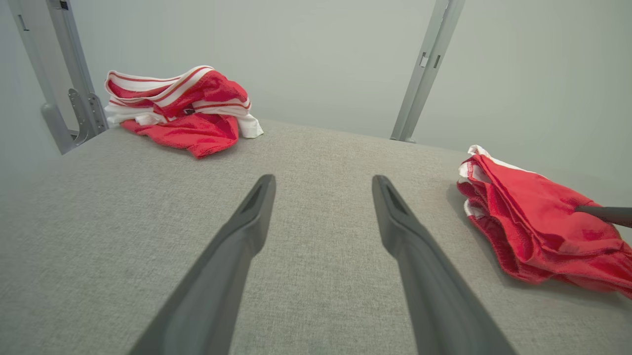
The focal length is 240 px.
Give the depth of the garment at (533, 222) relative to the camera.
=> ~22.1 cm.
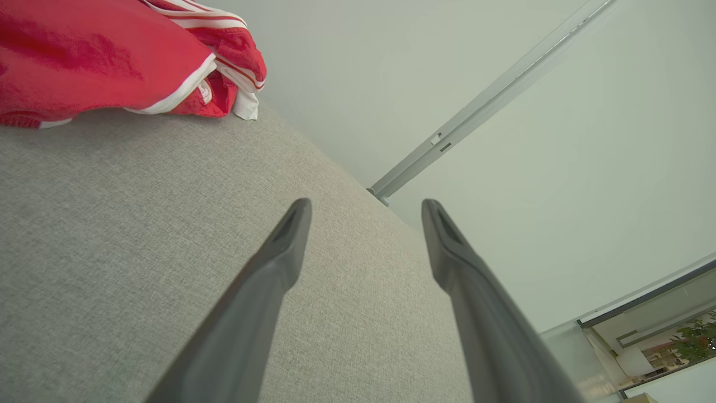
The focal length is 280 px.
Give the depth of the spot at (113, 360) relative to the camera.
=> ~13.3 cm.
